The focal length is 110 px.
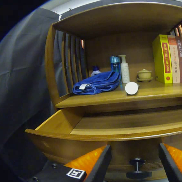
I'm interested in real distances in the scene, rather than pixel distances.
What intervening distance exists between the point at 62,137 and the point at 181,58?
1.720 ft

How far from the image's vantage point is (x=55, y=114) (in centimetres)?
32.8

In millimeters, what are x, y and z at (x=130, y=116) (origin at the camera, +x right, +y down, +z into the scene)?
(155, 117, 387)

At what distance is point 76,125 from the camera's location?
42.9 cm

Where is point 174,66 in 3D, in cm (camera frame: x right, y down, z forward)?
(33.6, -13.8, 33.7)

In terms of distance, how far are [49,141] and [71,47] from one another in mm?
492

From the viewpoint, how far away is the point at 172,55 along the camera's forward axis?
0.33 meters

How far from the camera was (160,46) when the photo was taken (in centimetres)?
35.5

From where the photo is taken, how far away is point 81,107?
501mm

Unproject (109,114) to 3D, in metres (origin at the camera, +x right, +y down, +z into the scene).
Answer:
(0.081, 0.120, 0.455)

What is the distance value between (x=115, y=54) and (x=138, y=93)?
394 mm

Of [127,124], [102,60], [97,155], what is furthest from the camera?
[102,60]

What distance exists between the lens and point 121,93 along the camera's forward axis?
1.035ft

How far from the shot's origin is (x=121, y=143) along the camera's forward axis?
4.76 inches

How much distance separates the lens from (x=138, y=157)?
0.378 ft

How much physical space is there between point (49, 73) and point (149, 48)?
53.6 cm

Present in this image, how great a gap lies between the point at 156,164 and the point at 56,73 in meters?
1.04

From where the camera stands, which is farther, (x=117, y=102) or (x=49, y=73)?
(x=49, y=73)

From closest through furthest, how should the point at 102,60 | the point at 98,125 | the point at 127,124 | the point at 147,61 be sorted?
the point at 127,124 < the point at 98,125 < the point at 147,61 < the point at 102,60

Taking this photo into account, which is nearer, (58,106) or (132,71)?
(58,106)

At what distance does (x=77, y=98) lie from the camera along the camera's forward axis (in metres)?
0.39

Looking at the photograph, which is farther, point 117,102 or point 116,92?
point 116,92

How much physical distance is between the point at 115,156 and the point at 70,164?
0.08 metres
